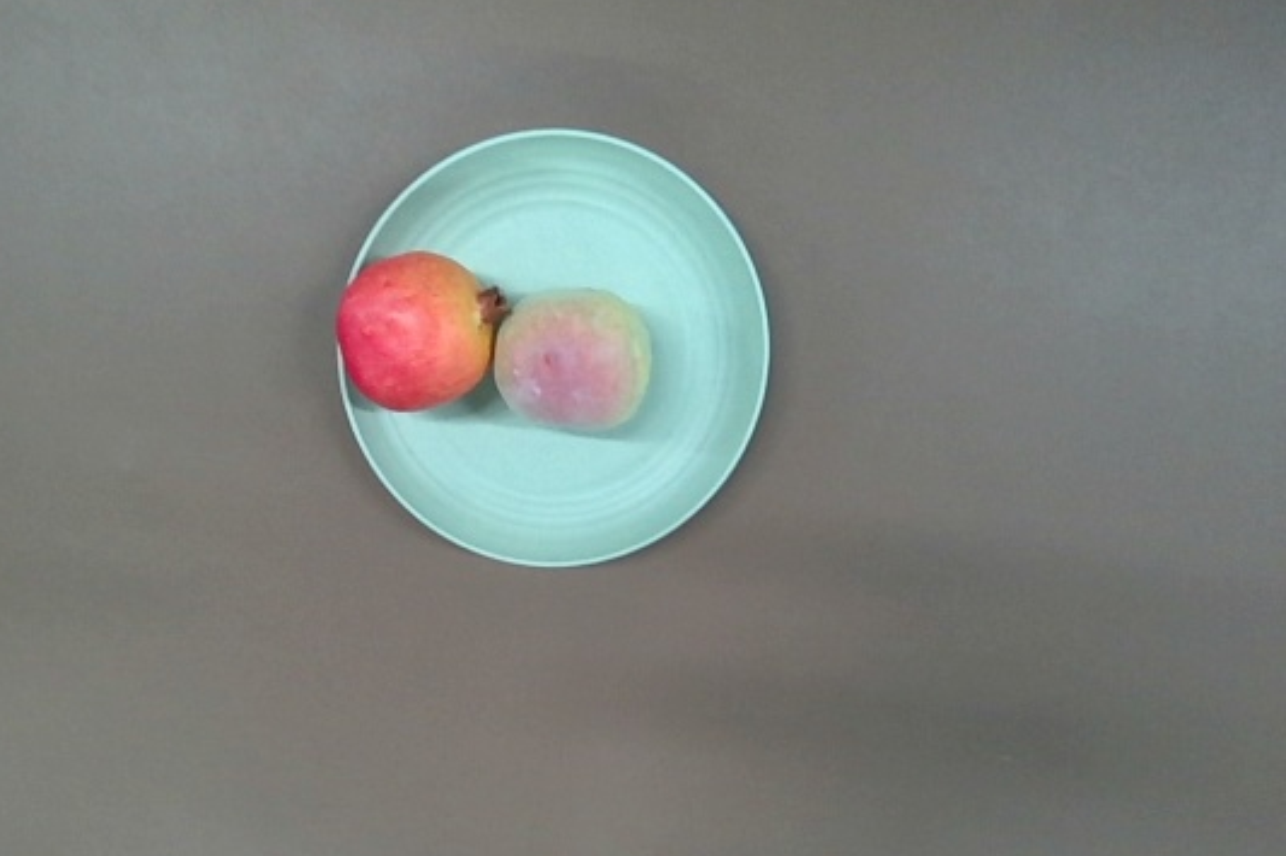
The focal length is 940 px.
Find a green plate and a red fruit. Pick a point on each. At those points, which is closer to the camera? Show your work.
Green plate: at (539, 208), depth ≈ 49.0 cm
Red fruit: at (413, 317), depth ≈ 43.3 cm
Depths: 43.3 < 49.0
Answer: red fruit
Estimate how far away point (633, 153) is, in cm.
46.4
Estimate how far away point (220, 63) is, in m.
0.485
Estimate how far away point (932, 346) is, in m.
0.499
